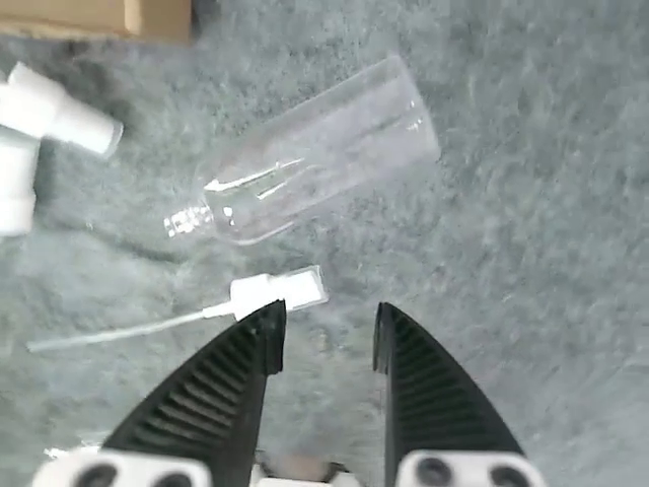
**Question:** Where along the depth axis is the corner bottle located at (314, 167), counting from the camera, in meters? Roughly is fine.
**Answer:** 0.20 m

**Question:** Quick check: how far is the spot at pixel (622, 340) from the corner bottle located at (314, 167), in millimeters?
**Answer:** 175 mm

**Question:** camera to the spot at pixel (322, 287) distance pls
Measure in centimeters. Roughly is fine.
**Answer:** 22 cm

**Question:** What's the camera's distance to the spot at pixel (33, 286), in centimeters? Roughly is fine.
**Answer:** 22 cm

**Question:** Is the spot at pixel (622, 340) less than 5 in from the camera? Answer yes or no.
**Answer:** no

